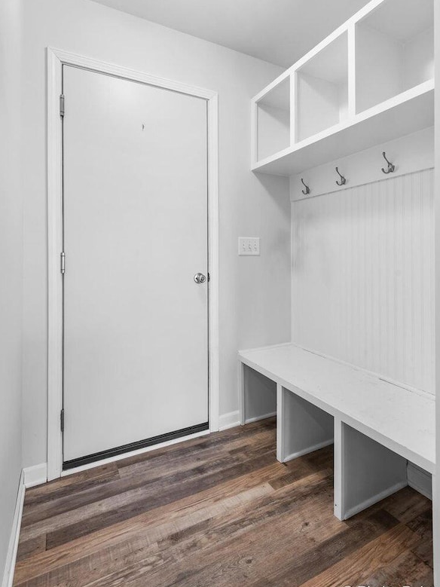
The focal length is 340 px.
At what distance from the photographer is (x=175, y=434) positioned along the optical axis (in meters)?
2.12

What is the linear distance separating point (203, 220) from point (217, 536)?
1.62 meters

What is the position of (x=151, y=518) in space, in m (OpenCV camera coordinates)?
(-0.29, 0.97, 1.50)

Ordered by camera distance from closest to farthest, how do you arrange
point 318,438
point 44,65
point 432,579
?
point 432,579
point 44,65
point 318,438

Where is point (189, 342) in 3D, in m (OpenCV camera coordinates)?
(-0.19, 0.30, 2.15)

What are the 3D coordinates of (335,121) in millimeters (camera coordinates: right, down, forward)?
(720, -1071, 2121)

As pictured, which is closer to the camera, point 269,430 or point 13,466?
point 13,466

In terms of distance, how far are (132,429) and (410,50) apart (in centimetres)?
248

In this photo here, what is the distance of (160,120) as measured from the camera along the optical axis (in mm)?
1984

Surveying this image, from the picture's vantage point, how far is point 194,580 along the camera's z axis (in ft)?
3.94

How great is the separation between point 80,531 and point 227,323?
130 cm

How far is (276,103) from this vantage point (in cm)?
231

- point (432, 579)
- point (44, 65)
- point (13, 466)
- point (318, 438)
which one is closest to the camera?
point (432, 579)

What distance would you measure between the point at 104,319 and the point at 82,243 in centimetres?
42

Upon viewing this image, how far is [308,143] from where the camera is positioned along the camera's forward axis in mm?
1768

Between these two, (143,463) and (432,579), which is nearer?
(432,579)

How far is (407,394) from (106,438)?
1.59m

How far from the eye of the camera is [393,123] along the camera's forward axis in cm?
150

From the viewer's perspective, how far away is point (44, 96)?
1.70 meters

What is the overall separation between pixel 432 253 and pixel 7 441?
1881 millimetres

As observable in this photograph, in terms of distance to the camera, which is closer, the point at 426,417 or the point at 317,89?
the point at 426,417

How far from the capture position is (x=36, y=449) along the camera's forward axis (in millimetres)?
1753

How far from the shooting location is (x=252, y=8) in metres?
1.83
